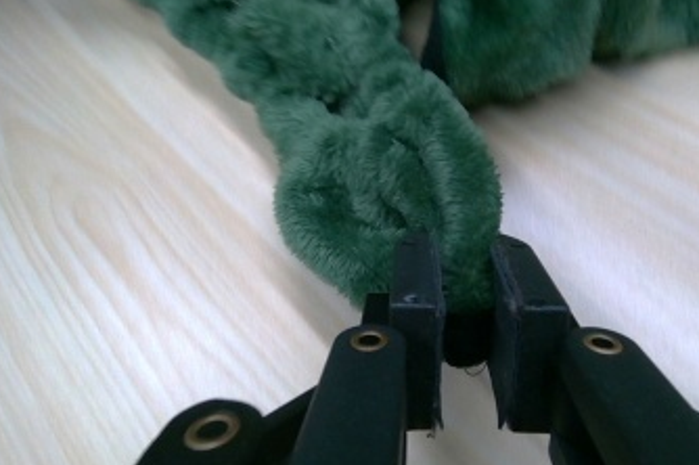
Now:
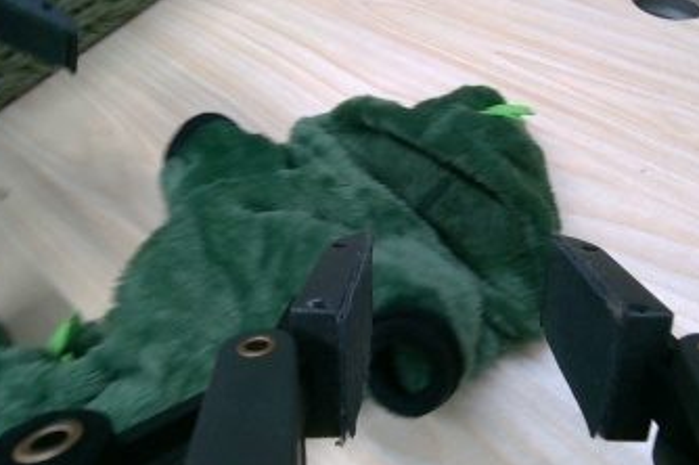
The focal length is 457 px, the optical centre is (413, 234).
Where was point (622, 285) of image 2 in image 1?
on the gripper
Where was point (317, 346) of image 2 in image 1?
on the gripper
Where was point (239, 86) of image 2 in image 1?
out of view
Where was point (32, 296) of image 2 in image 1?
out of view
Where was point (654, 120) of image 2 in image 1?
out of view
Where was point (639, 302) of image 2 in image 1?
on the gripper
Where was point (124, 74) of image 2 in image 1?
out of view
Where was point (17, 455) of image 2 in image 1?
on the gripper
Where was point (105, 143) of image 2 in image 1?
out of view
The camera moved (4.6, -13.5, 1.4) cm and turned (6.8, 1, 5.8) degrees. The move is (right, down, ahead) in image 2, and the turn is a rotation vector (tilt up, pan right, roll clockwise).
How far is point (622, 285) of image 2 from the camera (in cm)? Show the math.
Same point in image 1: it moves with the camera, so can't triangulate
Depth ≈ 7.7 cm
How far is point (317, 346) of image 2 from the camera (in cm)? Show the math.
Same point in image 1: it moves with the camera, so can't triangulate
Depth ≈ 7.0 cm
